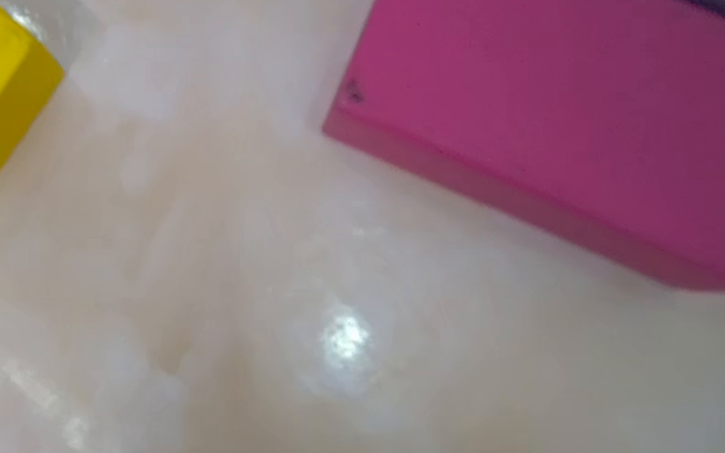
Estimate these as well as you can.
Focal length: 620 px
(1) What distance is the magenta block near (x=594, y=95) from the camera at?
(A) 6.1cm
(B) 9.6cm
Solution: B
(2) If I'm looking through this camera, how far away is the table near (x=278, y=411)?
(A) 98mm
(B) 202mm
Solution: A
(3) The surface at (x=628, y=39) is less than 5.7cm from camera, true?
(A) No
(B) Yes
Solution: A
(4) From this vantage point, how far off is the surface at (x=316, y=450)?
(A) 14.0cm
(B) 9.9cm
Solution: B
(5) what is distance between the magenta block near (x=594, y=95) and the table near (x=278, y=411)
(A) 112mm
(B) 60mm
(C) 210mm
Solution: B
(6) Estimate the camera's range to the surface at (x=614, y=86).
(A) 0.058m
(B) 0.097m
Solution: B
